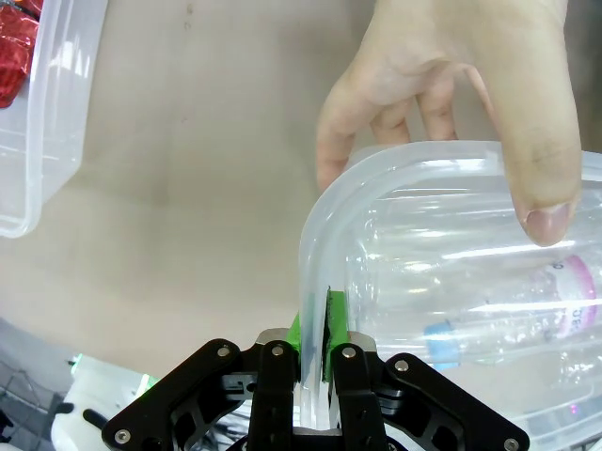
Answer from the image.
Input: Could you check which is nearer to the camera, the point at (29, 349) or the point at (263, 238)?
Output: The point at (263, 238) is the nearer one.
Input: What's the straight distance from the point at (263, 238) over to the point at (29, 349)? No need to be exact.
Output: ~217 cm
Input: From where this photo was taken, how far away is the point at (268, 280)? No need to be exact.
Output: Close to 32 cm.
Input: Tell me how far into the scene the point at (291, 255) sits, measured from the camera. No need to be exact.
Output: Maybe 31 cm.
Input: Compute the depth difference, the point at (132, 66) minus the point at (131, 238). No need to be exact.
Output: Just about -7 cm.
